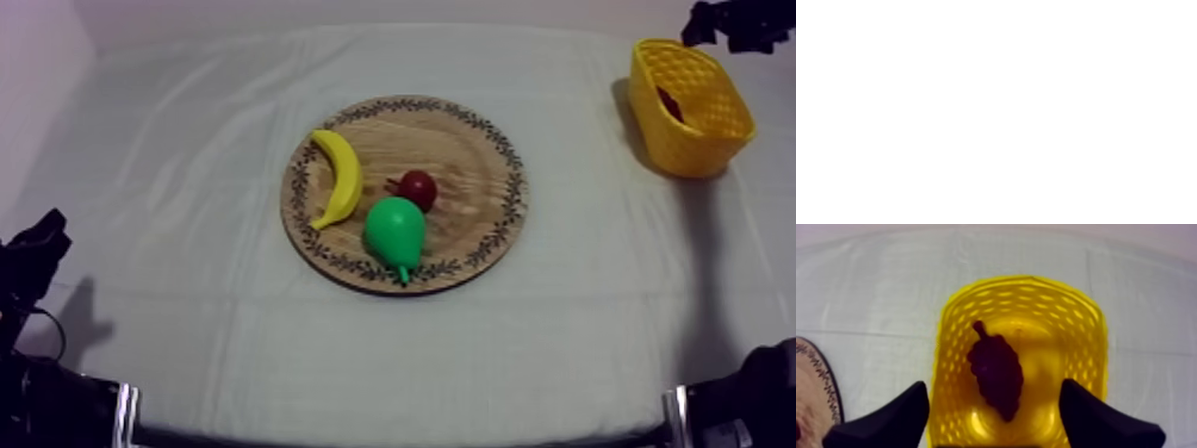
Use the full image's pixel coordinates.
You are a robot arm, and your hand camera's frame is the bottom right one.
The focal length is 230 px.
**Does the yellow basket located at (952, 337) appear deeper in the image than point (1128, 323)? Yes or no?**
No

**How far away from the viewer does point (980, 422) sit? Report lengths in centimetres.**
29.7 cm

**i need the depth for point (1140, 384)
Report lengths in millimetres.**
318 mm

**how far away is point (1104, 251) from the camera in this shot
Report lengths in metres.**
0.365 m

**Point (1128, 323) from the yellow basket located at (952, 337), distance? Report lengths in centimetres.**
27.6 cm

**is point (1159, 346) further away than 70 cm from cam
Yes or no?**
No

